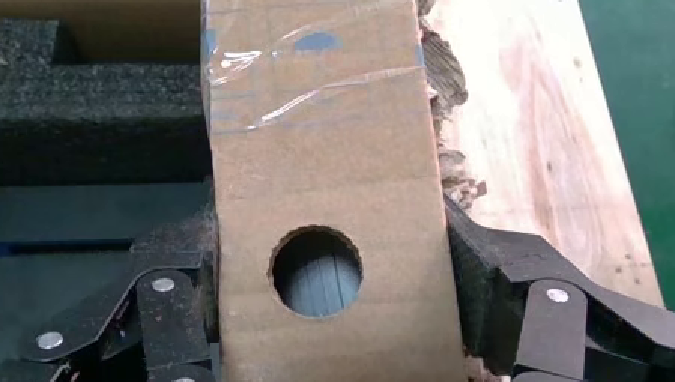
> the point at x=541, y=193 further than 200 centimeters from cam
no
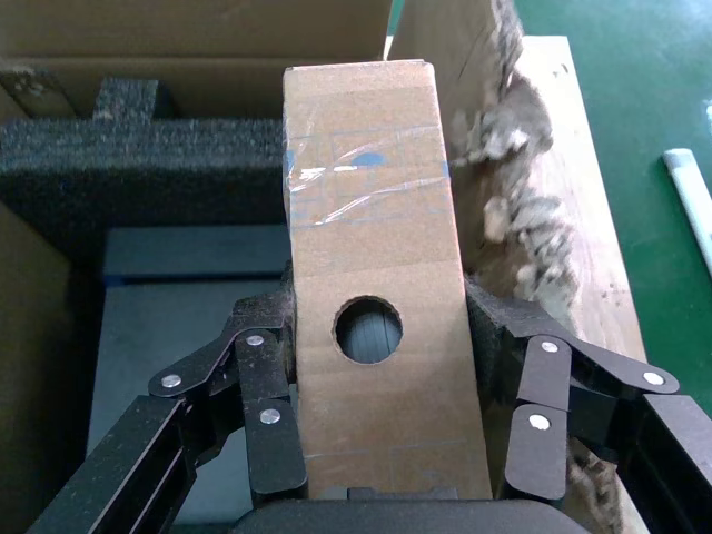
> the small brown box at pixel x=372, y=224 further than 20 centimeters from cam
no
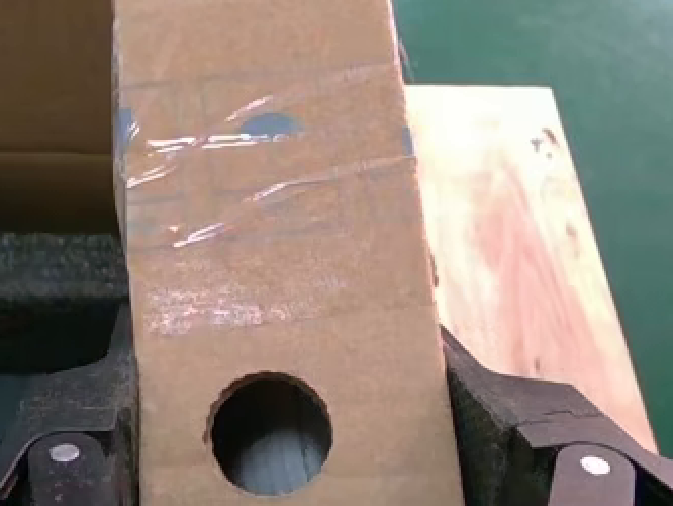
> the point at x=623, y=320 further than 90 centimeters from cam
yes
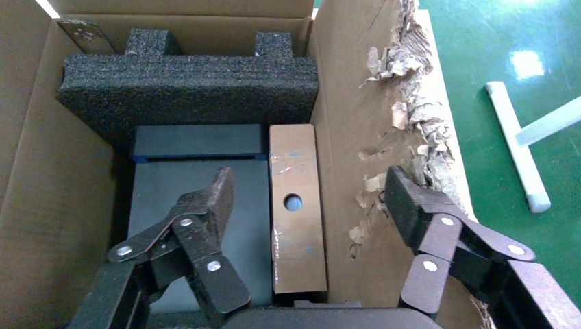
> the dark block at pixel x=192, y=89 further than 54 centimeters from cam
no
